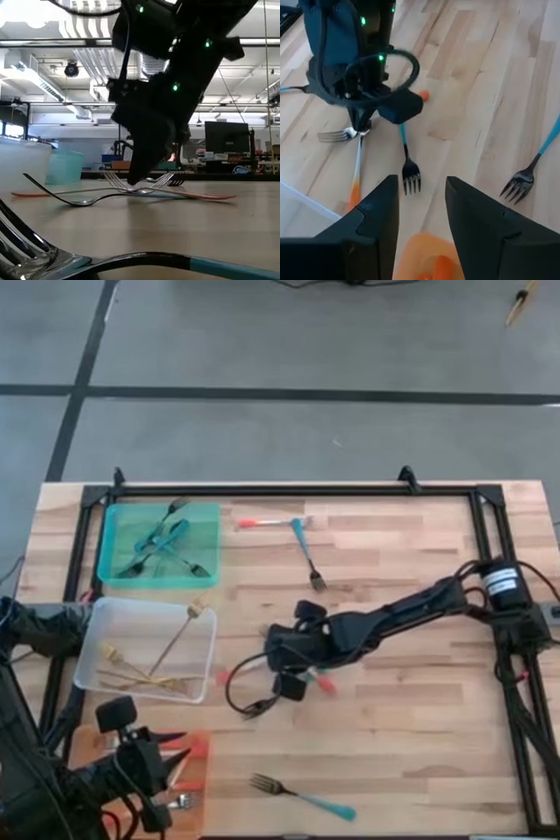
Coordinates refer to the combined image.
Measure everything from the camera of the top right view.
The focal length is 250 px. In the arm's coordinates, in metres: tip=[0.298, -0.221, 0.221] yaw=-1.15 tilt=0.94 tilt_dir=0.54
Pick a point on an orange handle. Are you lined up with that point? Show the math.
Orange handle: at (354, 194)
Going straight down, the gripper lands at: (439, 262)
Gap right in the picture ≈ -0.117 m
Gap up in the picture ≈ 0.097 m
Picture right, in the arm's axes = (cos(yaw), sin(yaw)) = (cos(-1.15), sin(-1.15)) = (0.408, -0.913)
Picture up, in the arm's axes = (-sin(yaw), cos(yaw)) = (0.913, 0.408)
Move = gap right * picture right + gap up * picture up = -0.117 * (0.408, -0.913) + 0.097 * (0.913, 0.408) = (0.041, 0.146) m
New position = tip + move = (0.298, -0.221) + (0.041, 0.146) = (0.339, -0.075) m
Length of the move = sqrt(0.041^2 + 0.146^2) = 0.152 m
Lined up (within 0.02 m)? 0.152 >= 0.02, so no
